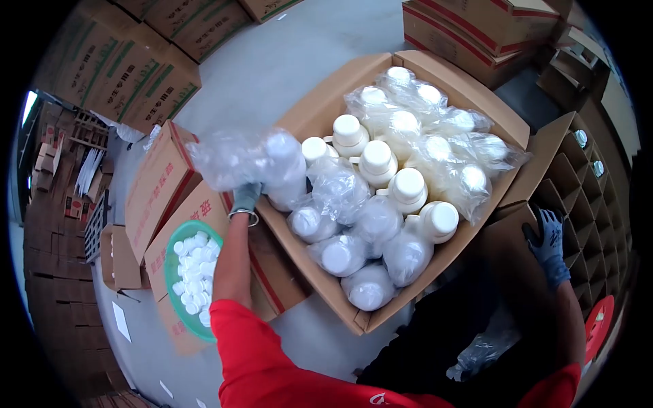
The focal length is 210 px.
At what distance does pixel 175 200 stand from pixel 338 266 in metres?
0.720

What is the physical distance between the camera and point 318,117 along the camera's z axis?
0.616 metres

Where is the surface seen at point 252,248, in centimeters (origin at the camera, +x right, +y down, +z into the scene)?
(-23.4, 14.4, 61.2)

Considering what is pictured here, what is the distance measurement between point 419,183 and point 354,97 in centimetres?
32.4

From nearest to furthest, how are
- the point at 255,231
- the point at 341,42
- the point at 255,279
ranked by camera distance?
the point at 255,279, the point at 255,231, the point at 341,42

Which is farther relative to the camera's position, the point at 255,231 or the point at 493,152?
the point at 255,231

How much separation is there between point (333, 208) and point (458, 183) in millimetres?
322

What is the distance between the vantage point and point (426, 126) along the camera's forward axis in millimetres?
513

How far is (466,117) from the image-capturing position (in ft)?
1.493

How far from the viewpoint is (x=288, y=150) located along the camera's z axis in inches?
18.01

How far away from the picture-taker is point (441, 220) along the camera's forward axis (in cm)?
45.3

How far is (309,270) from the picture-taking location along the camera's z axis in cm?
53.6

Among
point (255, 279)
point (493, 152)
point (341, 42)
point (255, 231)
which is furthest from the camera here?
point (341, 42)

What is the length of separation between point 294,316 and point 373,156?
2.144 ft

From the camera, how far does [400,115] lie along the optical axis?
520 mm

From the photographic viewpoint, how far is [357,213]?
1.787ft

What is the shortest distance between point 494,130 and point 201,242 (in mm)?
928

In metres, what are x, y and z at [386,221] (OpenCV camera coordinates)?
(0.140, 0.043, 0.483)

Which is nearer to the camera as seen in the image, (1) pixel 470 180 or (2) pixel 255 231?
(1) pixel 470 180

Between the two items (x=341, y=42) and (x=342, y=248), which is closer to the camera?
(x=342, y=248)

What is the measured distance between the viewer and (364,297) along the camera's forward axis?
445mm

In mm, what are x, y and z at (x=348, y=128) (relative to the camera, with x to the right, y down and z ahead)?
(62, -214, 572)

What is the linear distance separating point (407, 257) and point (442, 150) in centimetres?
29.1
